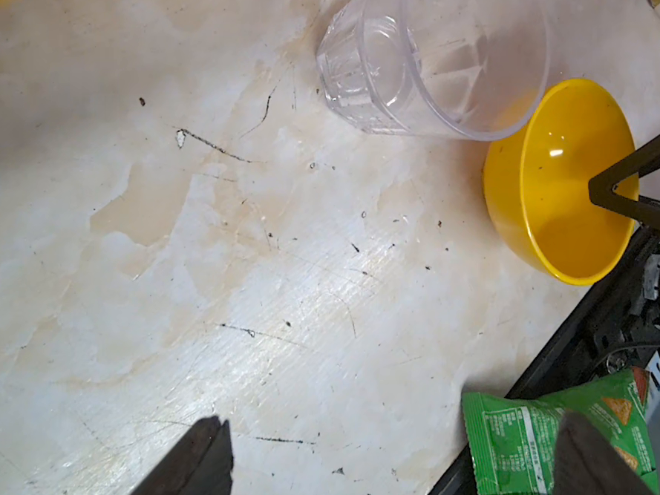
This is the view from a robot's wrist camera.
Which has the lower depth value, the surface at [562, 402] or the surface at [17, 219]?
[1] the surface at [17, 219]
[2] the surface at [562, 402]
1
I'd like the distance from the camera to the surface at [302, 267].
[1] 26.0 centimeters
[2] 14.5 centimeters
1
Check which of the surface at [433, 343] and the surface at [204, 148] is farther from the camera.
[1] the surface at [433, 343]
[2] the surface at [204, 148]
1
